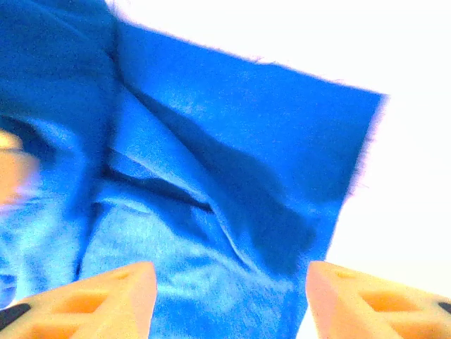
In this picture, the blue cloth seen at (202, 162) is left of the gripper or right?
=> Looks like left.
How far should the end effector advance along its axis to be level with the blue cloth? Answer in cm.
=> Estimated 7.7 cm.
